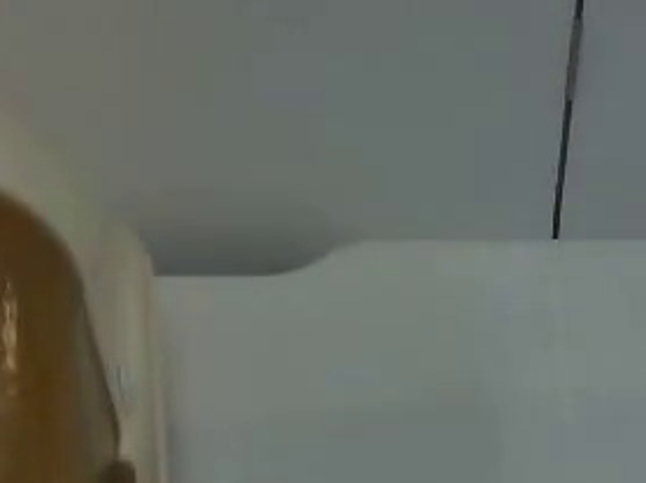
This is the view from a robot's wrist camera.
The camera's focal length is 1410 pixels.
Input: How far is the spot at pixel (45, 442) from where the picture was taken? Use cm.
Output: 48.7
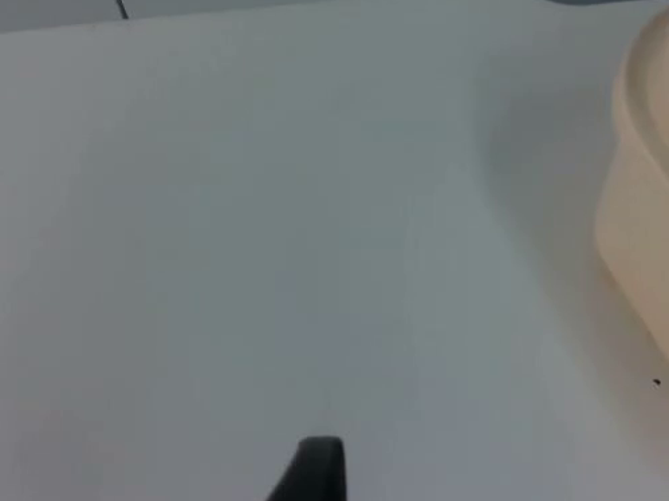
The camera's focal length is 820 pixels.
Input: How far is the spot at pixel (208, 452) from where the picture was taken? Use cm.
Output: 44.3
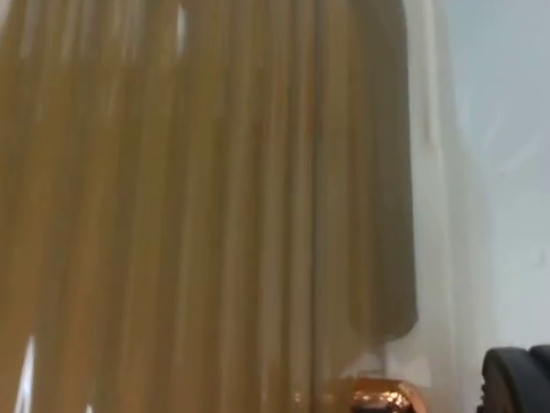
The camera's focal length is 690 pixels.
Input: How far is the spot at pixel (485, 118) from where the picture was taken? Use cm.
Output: 29.2
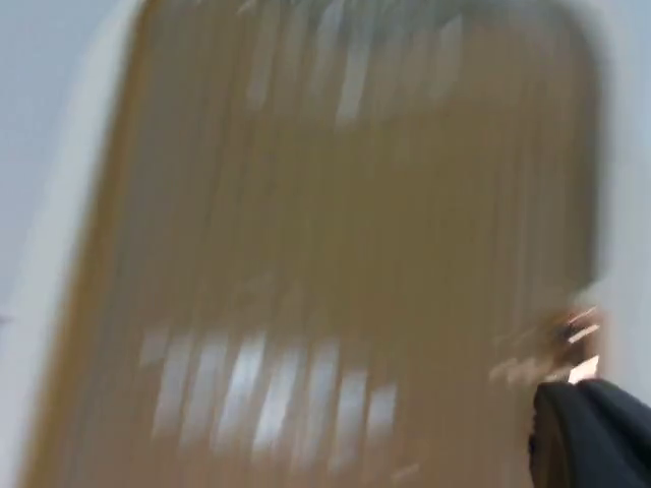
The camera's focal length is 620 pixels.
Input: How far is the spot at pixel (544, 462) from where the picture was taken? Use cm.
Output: 11.4
